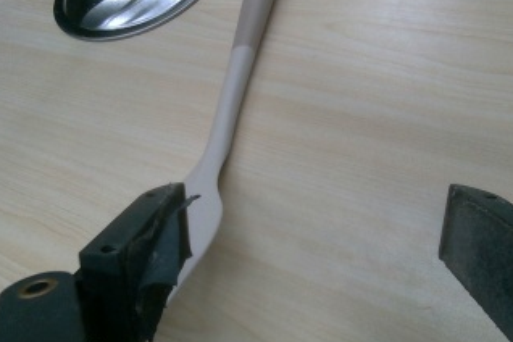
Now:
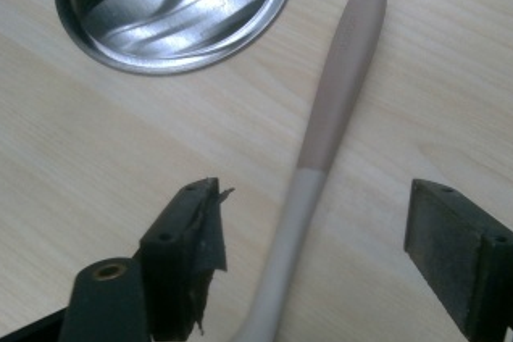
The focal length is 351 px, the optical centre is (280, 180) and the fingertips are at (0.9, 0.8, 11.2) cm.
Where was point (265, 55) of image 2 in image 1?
[206, 7]
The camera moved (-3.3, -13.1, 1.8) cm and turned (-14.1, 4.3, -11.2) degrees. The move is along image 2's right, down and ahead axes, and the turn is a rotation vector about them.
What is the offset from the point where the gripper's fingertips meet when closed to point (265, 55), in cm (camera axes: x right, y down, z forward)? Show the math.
In image 1: (206, 7)
Lens distortion: small
With the camera's turn undone = (206, 7) rotated by (14.1, -4.3, 11.2) degrees = (214, -139)
Disparity in y = -139 - 55 = -194 px
Pixels from centre = -139 - 180 = -319 px
Depth = (focal length * move down - pixels from centre * move ahead) / disparity = (351 * (-13.1) - (-319) * 1.8) / (-194) = (-4598.1 - (-574.2)) / (-194) = -4023.9 / (-194) = 20.7 cm
Right of the camera = (x - centre x) * depth / focal length = (265 - 280) * 20.7 / 351 = -0.9 cm
Down from the camera = (y - centre y) * depth / focal length = (55 - 180) * 20.7 / 351 = -7.4 cm
From the fingertips = (right, down, depth) - fingertips = (-0.9, -7.4, 20.7) - (0.9, 0.8, 11.2) = (-1.8, -8.2, 9.5) cm
If I closed now, would that point be between the fingertips? no
